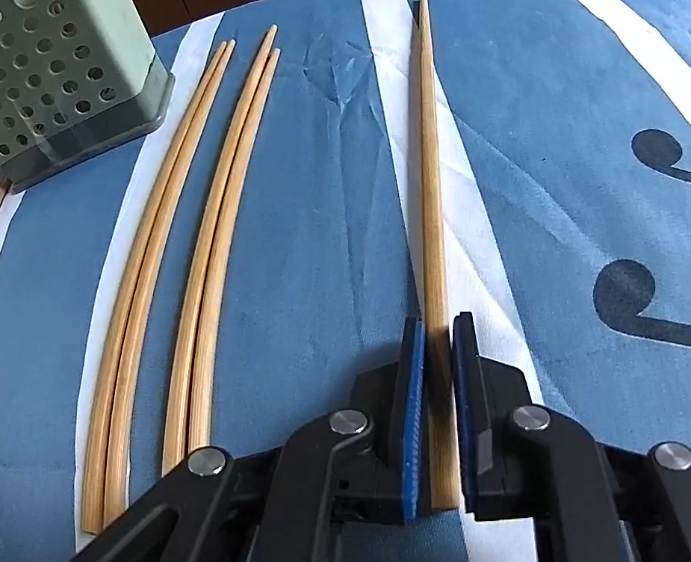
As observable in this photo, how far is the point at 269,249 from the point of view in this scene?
164 mm

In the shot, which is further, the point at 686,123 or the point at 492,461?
the point at 686,123

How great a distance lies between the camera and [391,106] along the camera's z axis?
7.45 inches

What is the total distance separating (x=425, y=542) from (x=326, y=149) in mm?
147

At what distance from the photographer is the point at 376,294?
0.471 ft

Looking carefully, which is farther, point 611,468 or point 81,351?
point 81,351

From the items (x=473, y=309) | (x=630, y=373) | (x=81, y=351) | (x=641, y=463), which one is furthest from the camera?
(x=81, y=351)

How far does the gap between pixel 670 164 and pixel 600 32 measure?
102mm

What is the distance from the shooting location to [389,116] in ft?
0.610

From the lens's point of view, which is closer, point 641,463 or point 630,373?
point 641,463

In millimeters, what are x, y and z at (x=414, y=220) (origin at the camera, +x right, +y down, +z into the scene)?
(23, -20, 154)

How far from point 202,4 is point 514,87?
133.2cm

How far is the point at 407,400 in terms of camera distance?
84 millimetres

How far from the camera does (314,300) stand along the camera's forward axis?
148mm

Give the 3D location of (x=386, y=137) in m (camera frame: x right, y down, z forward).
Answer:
(0.016, -0.058, 0.179)

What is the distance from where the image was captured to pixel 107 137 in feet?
0.749

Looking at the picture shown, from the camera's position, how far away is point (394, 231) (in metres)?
0.154

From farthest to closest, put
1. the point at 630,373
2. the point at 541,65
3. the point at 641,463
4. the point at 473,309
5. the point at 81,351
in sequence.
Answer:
the point at 541,65 > the point at 81,351 > the point at 473,309 > the point at 630,373 > the point at 641,463

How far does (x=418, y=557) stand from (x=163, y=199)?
16.5 centimetres

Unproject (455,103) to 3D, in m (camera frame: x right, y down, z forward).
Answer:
(0.045, -0.075, 0.181)

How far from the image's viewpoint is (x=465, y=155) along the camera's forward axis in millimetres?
164

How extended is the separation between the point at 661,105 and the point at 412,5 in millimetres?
157

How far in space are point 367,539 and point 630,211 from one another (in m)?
0.132
